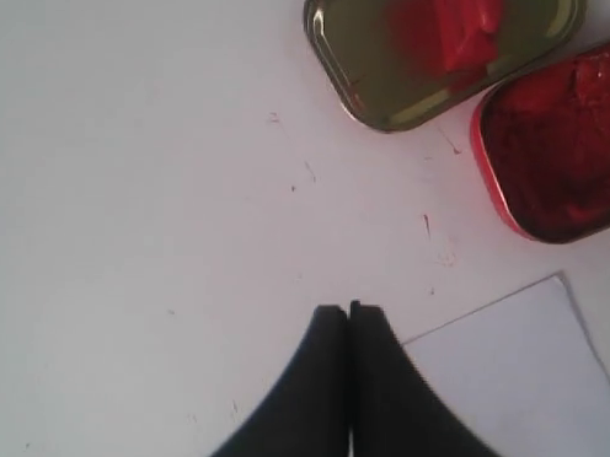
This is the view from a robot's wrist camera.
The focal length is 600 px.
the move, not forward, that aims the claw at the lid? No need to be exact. right 5 centimetres / up 5 centimetres
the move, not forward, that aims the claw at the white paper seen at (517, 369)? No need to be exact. right 9 centimetres / down 12 centimetres
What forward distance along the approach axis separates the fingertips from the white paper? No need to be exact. 15 centimetres
